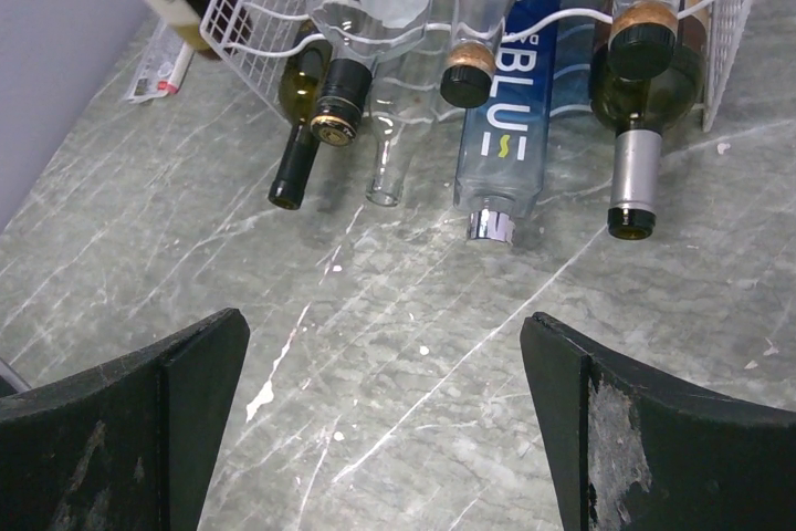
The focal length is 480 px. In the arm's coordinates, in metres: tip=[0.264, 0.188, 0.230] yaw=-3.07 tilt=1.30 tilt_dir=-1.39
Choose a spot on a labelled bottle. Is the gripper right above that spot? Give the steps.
Labelled bottle: pixel (638, 107)
Spot straight below the gripper: (500, 406)
Offset right in the image ≈ 0.117 m
Offset up in the image ≈ 0.181 m
Image right, in the arm's axes = (cos(yaw), sin(yaw)) = (cos(-3.07), sin(-3.07)) = (-0.997, -0.072)
Image up, in the arm's axes = (-sin(yaw), cos(yaw)) = (0.072, -0.997)
Move = offset right × image right + offset up × image up = 0.117 × (-0.997, -0.072) + 0.181 × (0.072, -0.997) = (-0.104, -0.189) m
New position = tip + move = (0.264, 0.188) + (-0.104, -0.189) = (0.160, -0.001) m
Length of the move = √((-0.104)² + (-0.189)²) = 0.216 m
Lined up (within 0.02 m)? 0.216 ≥ 0.02, so no
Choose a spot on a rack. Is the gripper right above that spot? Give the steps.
Rack: pixel (253, 55)
Spot straight below the gripper: (500, 406)
Offset right in the image ≈ -0.181 m
Offset up in the image ≈ 0.298 m
Image right, in the arm's axes = (cos(yaw), sin(yaw)) = (cos(-3.07), sin(-3.07)) = (-0.997, -0.072)
Image up, in the arm's axes = (-sin(yaw), cos(yaw)) = (0.072, -0.997)
Move = offset right × image right + offset up × image up = -0.181 × (-0.997, -0.072) + 0.298 × (0.072, -0.997) = (0.202, -0.284) m
New position = tip + move = (0.264, 0.188) + (0.202, -0.284) = (0.466, -0.096) m
Length of the move = √(0.202² + (-0.284)²) = 0.349 m
Lined up (within 0.02 m)? 0.349 ≥ 0.02, so no
